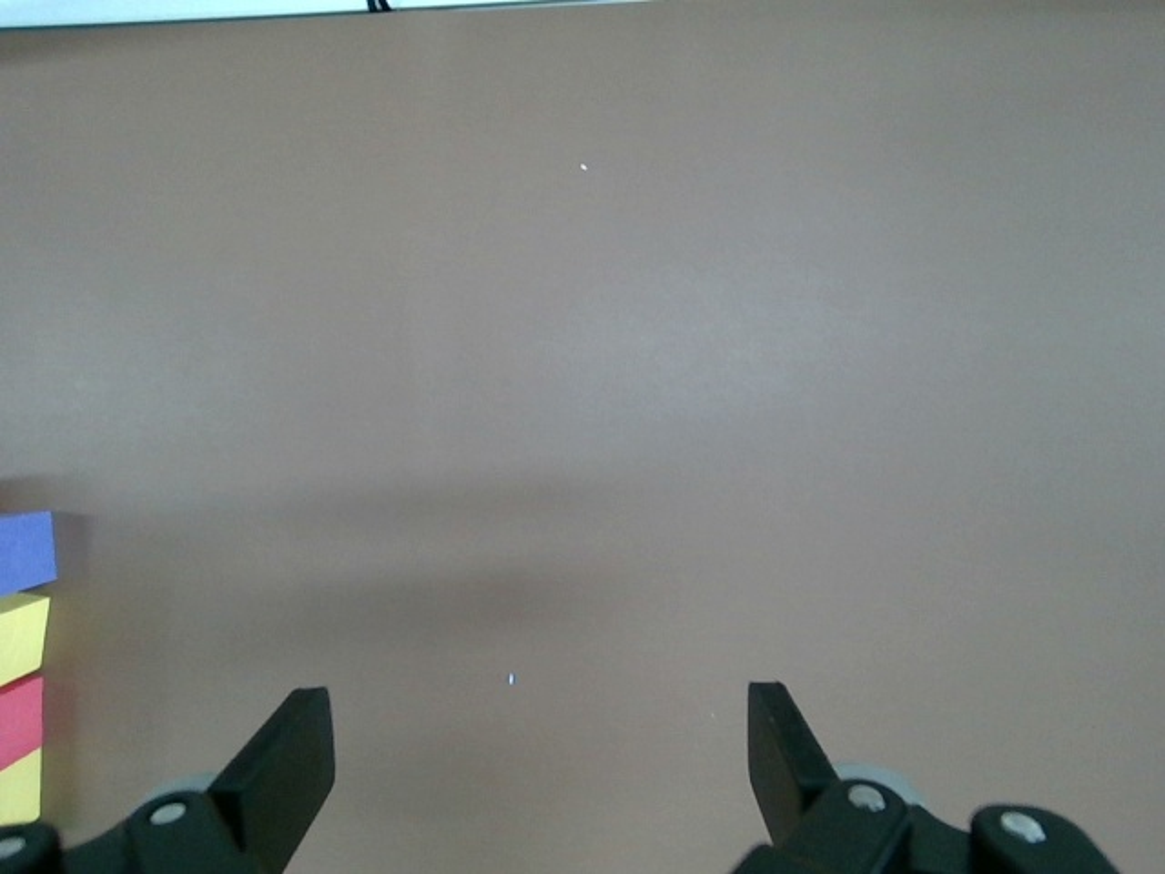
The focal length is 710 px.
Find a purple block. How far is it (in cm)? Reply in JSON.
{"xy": [26, 532], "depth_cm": 56.8}
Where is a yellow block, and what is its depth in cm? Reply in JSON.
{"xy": [22, 610], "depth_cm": 57.2}
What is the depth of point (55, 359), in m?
0.590
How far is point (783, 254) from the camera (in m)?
0.574
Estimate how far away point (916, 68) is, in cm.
56.5
